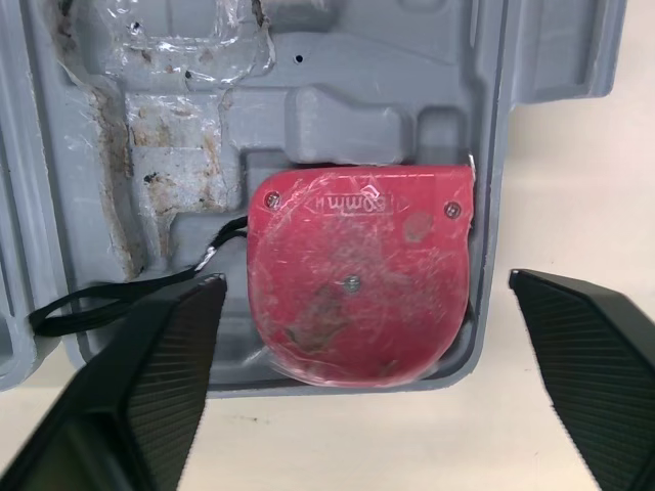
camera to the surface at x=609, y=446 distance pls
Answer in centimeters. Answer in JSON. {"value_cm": 6.8}
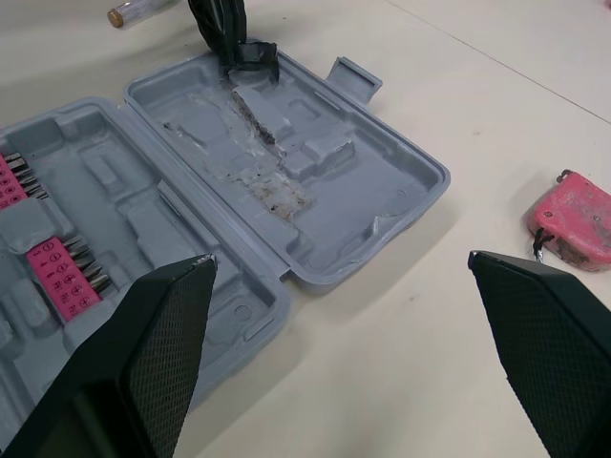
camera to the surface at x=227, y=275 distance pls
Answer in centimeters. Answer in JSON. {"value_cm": 18.4}
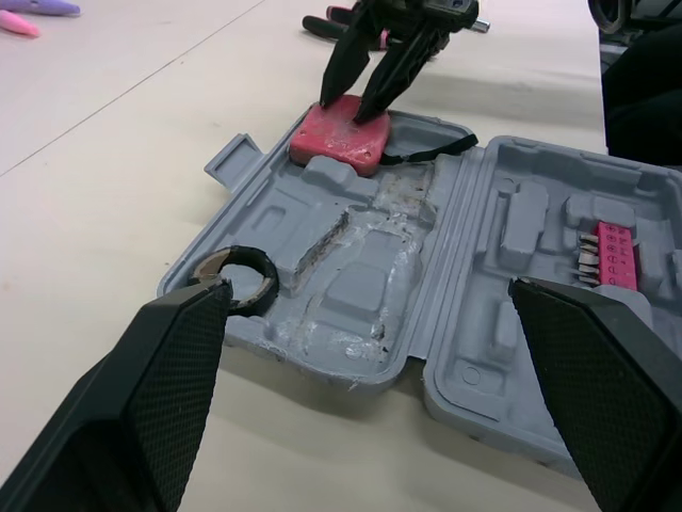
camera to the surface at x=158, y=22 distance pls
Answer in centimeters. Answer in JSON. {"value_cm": 48.6}
